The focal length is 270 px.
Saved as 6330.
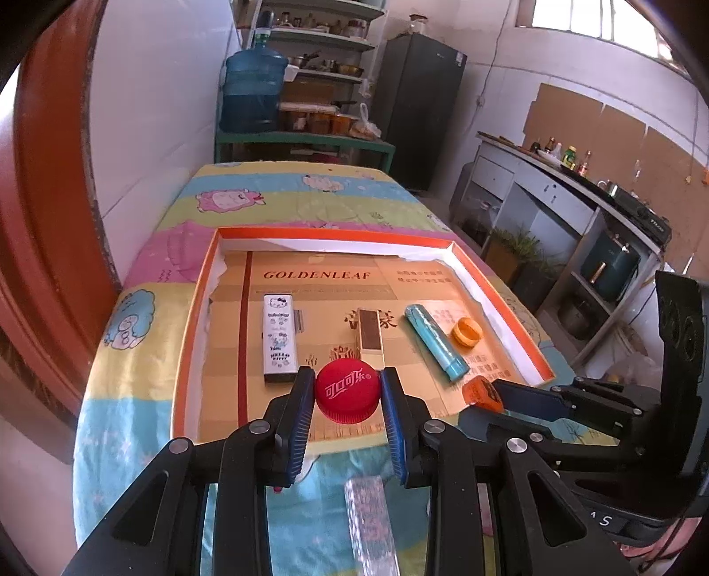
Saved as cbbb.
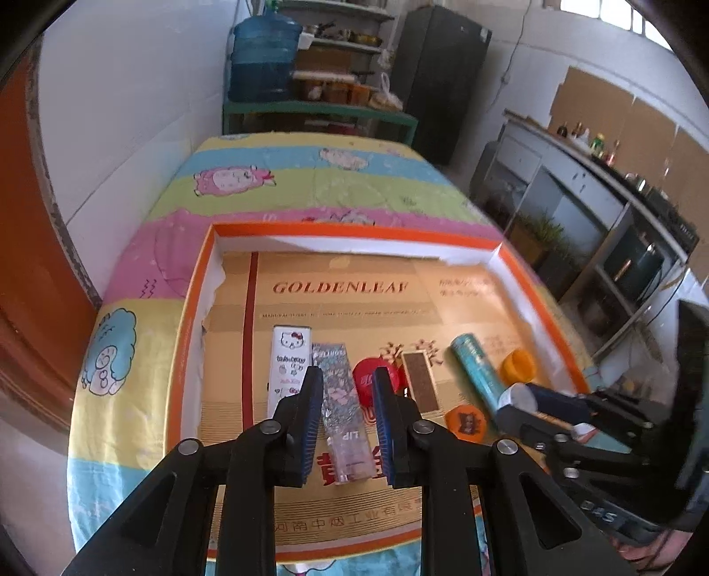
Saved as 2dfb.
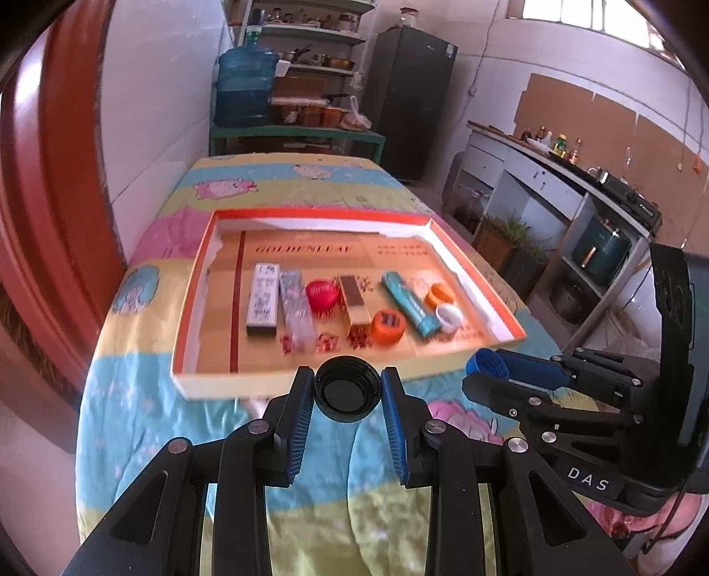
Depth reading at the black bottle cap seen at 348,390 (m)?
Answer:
roughly 0.119 m
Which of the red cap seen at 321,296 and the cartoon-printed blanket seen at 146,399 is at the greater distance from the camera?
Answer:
the red cap
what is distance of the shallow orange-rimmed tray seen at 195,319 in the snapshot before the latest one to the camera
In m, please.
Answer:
roughly 0.157 m
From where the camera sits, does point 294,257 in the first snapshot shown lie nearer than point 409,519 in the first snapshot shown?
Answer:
no
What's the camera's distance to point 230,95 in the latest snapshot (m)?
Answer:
roughly 0.821 m
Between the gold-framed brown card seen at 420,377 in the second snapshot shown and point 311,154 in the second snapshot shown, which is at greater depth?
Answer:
point 311,154 in the second snapshot shown
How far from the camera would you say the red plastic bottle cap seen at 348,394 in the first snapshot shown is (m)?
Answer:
roughly 0.110 m
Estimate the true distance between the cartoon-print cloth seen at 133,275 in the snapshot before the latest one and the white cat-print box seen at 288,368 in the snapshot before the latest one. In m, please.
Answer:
roughly 0.175 m
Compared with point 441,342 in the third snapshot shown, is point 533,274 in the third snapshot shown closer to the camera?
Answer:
no
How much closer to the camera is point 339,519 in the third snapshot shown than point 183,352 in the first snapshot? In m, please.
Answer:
0.023 m
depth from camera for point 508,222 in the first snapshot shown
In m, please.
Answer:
roughly 1.320 m
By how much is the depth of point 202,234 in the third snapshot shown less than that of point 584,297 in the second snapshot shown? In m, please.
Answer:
0.644 m
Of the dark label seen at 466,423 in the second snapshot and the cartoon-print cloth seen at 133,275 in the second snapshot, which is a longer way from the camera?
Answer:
the cartoon-print cloth
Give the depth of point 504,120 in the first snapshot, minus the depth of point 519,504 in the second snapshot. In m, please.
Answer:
1.478 m
